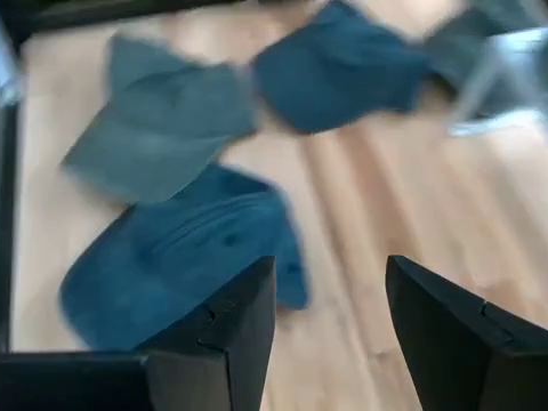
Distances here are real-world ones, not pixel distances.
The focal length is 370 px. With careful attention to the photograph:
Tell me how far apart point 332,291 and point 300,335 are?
5.2 cm

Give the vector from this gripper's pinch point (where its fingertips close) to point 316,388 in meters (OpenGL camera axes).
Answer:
(0.020, -0.147, -0.223)

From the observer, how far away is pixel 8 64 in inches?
19.25

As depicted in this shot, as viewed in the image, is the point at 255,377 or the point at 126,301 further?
the point at 126,301

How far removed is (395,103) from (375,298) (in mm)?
236

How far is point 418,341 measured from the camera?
81 mm

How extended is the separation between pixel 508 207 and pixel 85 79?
546 mm

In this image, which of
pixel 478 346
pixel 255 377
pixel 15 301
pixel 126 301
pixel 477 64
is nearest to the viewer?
pixel 478 346

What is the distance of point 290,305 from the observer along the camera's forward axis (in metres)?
0.317

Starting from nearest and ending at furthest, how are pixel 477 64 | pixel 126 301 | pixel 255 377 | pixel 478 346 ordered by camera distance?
pixel 478 346, pixel 255 377, pixel 126 301, pixel 477 64

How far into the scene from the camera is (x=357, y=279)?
369mm

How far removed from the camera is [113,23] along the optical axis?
53.7 cm

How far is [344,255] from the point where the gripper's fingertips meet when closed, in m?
0.280

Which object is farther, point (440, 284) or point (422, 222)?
point (422, 222)

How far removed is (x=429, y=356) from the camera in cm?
7.6

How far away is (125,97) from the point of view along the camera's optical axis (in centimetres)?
40.8

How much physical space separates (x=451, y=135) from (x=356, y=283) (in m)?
0.221

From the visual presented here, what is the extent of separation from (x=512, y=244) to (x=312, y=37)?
32.8 centimetres

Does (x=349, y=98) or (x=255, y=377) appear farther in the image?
(x=349, y=98)

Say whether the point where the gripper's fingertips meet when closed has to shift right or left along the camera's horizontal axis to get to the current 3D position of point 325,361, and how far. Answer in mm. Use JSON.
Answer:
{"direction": "right", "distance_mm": 30}

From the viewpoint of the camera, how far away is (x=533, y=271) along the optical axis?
36.3 centimetres

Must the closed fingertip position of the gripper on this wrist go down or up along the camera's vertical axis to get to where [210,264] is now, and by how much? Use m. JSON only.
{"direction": "down", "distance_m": 0.032}

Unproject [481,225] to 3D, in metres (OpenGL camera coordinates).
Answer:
(0.226, -0.022, -0.386)

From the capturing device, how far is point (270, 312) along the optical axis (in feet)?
0.306

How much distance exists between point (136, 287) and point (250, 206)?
12.4 centimetres

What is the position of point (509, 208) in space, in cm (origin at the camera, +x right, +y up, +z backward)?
(26.4, -0.3, -39.2)

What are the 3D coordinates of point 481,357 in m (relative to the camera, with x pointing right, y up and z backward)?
(0.034, -0.025, -0.058)
